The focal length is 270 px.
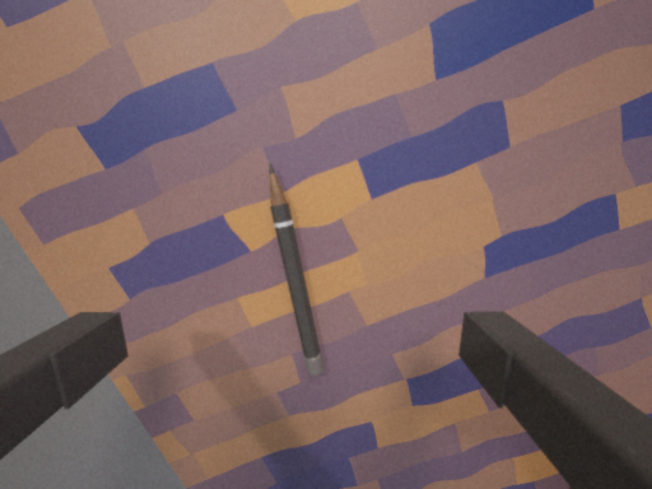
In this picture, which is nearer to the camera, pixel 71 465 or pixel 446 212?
pixel 446 212

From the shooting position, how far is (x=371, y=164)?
0.343 feet

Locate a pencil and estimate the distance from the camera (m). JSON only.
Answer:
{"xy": [294, 275], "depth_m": 0.107}

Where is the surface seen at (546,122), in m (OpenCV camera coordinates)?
(0.085, -0.047, 0.102)

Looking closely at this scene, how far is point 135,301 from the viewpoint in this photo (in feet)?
0.379

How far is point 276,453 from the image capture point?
0.443 ft

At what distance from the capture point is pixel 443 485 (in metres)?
0.142

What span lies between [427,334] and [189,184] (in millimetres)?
121

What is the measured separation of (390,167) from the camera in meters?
0.105

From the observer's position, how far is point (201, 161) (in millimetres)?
103

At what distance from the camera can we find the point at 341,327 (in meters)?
0.120

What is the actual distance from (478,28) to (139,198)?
14.2cm

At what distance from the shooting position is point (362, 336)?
121 millimetres

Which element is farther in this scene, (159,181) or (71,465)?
(71,465)

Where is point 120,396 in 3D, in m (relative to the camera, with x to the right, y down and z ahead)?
(-0.098, 0.073, 0.127)

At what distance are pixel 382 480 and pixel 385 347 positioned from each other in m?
0.079

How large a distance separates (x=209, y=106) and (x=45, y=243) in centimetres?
8.9
